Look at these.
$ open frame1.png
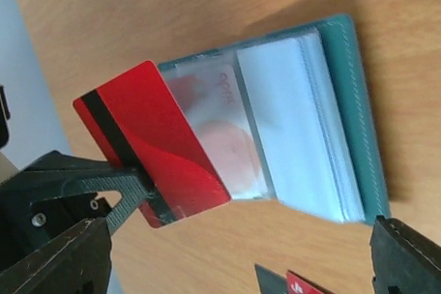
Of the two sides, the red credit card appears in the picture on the left.
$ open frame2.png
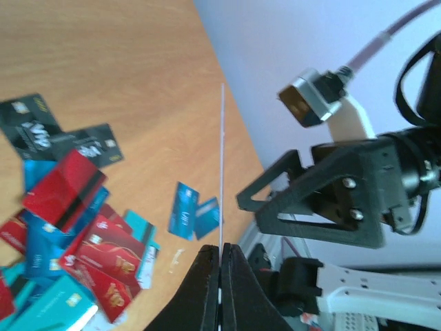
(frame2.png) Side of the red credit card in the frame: left.
